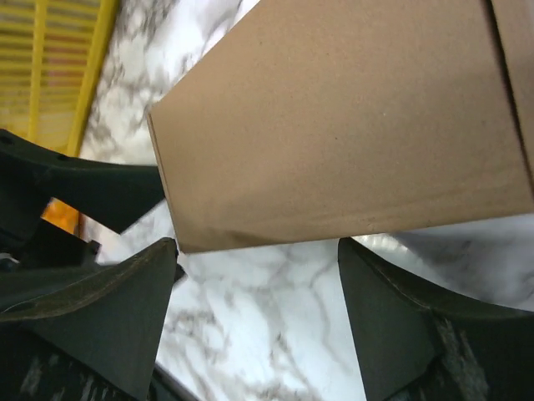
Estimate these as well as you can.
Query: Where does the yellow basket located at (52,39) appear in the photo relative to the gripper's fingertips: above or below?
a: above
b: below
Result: a
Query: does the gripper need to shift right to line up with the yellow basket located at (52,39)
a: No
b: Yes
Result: a
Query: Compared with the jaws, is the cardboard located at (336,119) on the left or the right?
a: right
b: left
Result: a
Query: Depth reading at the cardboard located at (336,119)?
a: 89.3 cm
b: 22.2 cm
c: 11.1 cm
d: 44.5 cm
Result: c
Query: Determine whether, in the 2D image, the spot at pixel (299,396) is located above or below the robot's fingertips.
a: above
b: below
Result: b
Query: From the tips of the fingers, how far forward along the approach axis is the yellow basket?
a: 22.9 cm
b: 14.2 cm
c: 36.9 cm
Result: a
